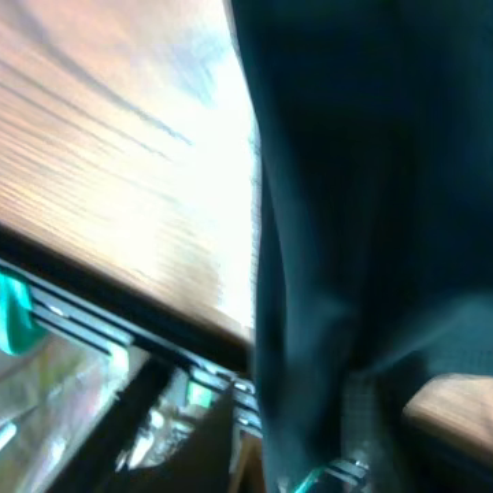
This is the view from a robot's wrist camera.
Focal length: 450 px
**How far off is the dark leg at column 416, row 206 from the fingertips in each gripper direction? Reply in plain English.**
Head 1.7 in right, 0.6 in up and 3.4 in forward.

